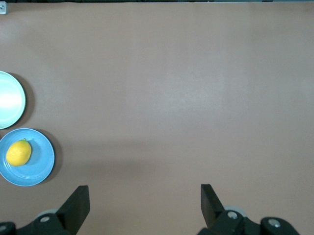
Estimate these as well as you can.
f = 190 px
> Estimate the real-world distance between the point at (56, 104) and the lemon at (18, 152). [inches] Answer in a sentence.
The 3D distance between the point at (56, 104) and the lemon at (18, 152) comes to 7.5 inches.
> Estimate the real-world distance between the point at (56, 47) and the point at (65, 170). [inches] Answer in a sentence.
The 3D distance between the point at (56, 47) and the point at (65, 170) comes to 17.0 inches.
> Estimate the real-world distance between the point at (45, 224) and the point at (175, 179). [inches] Answer in a sentence.
The 3D distance between the point at (45, 224) and the point at (175, 179) comes to 23.4 inches.
> Estimate the real-world distance between the point at (101, 26) and the point at (25, 134). [inches] Answer in a sentence.
The 3D distance between the point at (101, 26) and the point at (25, 134) comes to 17.9 inches.
> For this image, determine the depth of the lemon at (18, 152). [inches] Answer in a sentence.
By my estimate, the lemon at (18, 152) is 23.8 inches from the camera.
> the depth at the point at (101, 26) in inches? Tell me briefly.
The depth of the point at (101, 26) is 25.3 inches.
> What distance is the point at (45, 224) from the camera at in inches? Tell me briefly.
The depth of the point at (45, 224) is 3.9 inches.
